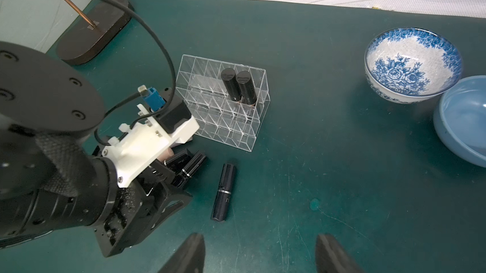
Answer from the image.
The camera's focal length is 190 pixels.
After a vertical flip of this frame, where would the blue-and-white bowl at (411, 64) appear: left or right? Right
Poking the blue-and-white bowl at (411, 64) so it moves toward the image's vertical centre line: right or left side? Right
